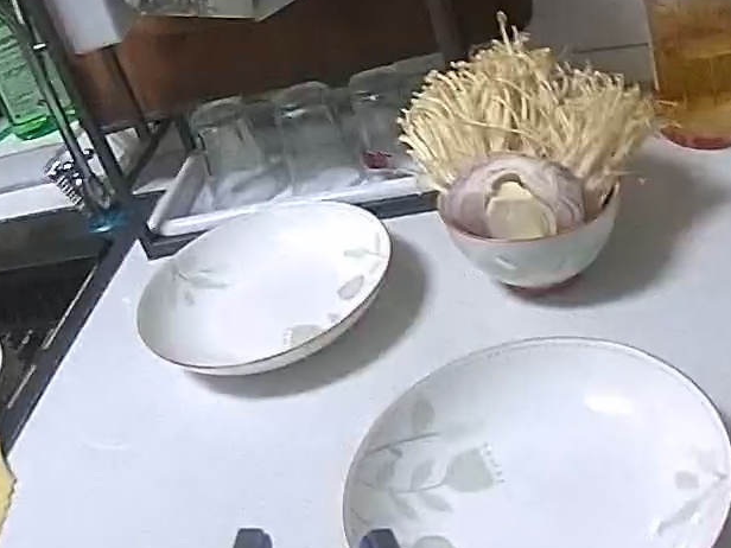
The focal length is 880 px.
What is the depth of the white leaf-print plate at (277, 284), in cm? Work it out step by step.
Physical size ≈ 18.7 cm
Edge pixels: (148, 348), (385, 229)
Apparent size = √((385 - 148)² + (348 - 229)²) = 265 px
Distance from the camera = focal length · physical size / apparent size = 880 · 18.7 / 265 = 62.1 cm
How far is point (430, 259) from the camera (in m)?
0.627
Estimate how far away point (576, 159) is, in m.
0.517
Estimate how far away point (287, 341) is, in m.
0.596
